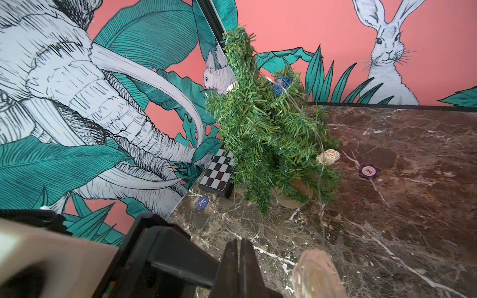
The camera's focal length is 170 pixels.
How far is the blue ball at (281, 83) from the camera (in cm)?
26.8
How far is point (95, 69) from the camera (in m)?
0.471
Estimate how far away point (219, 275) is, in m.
0.066
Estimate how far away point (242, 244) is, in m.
0.094
